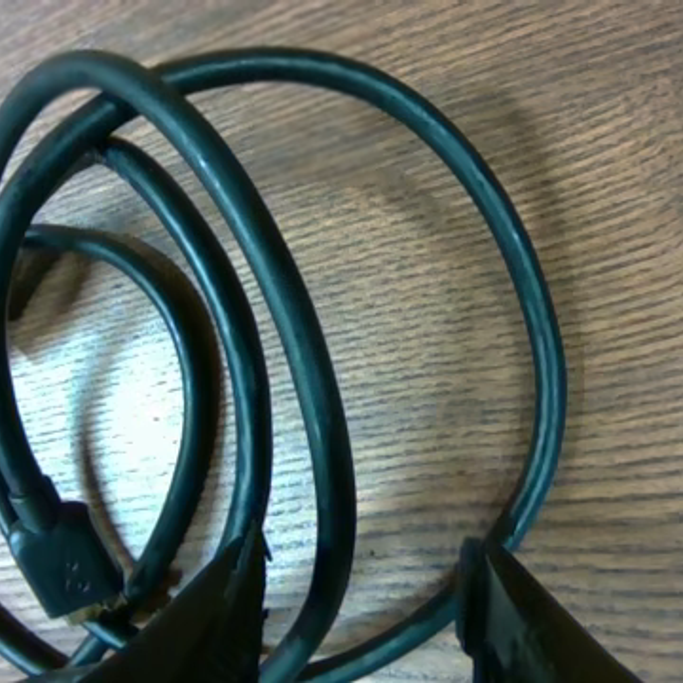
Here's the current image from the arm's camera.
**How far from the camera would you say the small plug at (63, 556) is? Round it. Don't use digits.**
twelve centimetres

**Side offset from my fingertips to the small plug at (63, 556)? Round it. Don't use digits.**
left six centimetres

